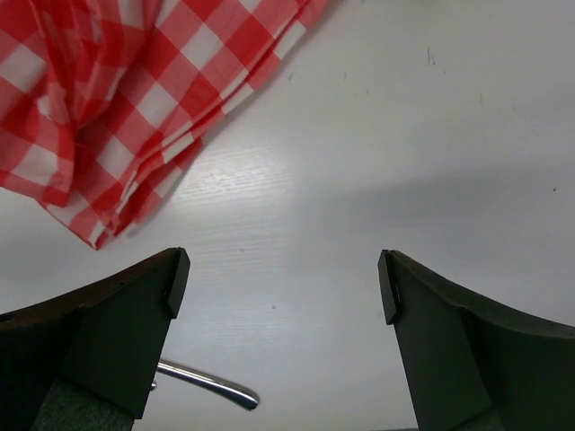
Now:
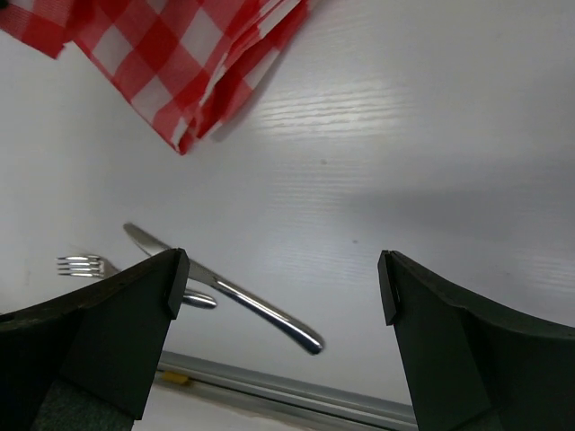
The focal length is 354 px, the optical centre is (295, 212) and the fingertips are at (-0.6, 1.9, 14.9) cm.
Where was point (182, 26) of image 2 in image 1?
[98, 147]
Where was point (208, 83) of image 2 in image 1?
[122, 194]
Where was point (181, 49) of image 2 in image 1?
[98, 165]
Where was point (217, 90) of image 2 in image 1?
[131, 198]
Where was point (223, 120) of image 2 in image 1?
[136, 222]
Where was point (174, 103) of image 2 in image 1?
[91, 209]
